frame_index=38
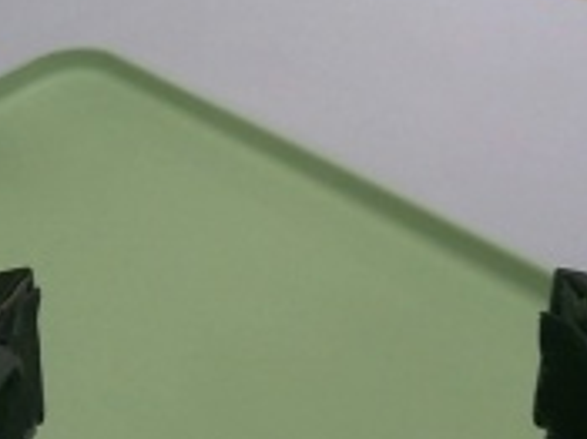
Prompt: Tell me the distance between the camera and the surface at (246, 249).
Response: Around 0.304 metres

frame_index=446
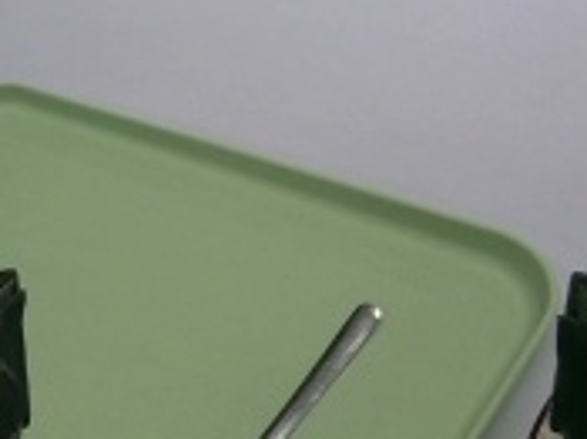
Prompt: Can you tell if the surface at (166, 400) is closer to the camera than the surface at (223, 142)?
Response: Yes

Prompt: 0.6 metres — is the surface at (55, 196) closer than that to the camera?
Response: Yes

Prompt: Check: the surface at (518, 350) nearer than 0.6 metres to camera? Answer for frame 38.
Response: Yes

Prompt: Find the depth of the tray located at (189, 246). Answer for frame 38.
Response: Around 0.307 metres

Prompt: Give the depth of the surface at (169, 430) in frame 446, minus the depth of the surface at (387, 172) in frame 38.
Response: -0.083 metres

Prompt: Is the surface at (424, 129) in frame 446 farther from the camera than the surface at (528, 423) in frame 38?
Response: Yes

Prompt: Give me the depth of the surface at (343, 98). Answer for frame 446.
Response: Around 0.399 metres

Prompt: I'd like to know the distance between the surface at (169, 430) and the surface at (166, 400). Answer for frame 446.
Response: Around 0.014 metres

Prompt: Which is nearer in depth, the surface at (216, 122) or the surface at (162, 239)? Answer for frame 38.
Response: The surface at (162, 239)

